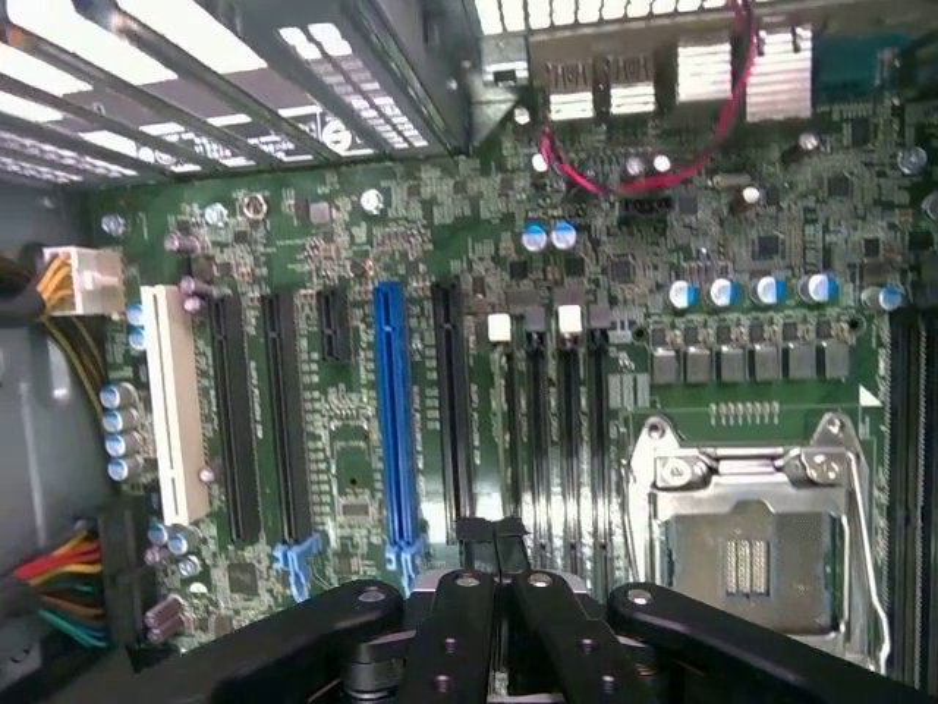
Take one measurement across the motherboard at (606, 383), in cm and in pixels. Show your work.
Physical size ≈ 27.4 cm
Edges: (113, 383), (888, 383)
Size in pixels = 888 − 113 = 775 px
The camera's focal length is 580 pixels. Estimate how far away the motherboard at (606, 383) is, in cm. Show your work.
Depth = focal length × physical size / size in pixels = 580 × 27.4 / 775 = 20.5 cm
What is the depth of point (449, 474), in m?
0.203
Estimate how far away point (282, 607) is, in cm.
22.0
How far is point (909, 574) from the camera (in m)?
0.184
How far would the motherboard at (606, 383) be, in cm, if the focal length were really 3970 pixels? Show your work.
Depth = focal length × physical size / size in pixels = 3970 × 27.4 / 775 = 140.4 cm
